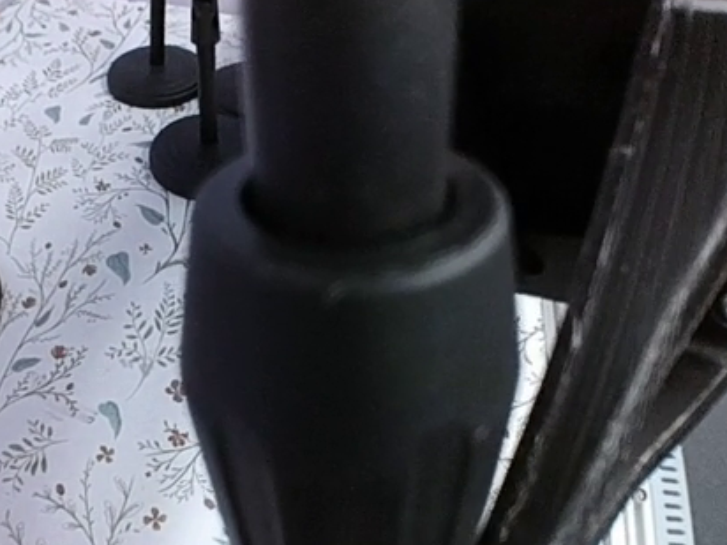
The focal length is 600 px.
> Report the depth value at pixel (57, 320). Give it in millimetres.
407
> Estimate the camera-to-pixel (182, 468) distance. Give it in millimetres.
361
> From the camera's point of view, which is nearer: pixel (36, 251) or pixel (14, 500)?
pixel (14, 500)
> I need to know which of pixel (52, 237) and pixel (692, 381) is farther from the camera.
pixel (52, 237)
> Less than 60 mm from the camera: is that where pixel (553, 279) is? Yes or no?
No.
